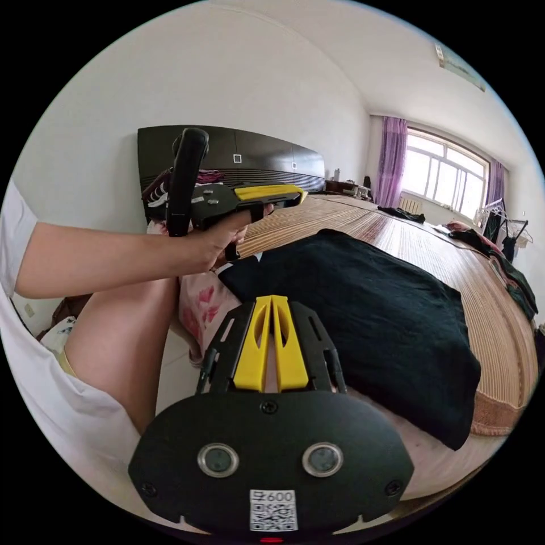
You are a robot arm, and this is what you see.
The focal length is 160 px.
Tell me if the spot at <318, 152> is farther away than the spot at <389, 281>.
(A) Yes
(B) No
A
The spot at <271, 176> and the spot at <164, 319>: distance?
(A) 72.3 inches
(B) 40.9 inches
A
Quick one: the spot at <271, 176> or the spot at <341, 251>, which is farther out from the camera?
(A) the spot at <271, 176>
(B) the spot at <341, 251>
A
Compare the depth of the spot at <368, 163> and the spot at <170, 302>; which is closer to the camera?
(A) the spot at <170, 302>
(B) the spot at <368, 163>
A
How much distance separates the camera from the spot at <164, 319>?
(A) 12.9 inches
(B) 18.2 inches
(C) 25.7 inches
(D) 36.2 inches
A
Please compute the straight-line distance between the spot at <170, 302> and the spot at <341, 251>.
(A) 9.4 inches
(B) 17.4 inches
B
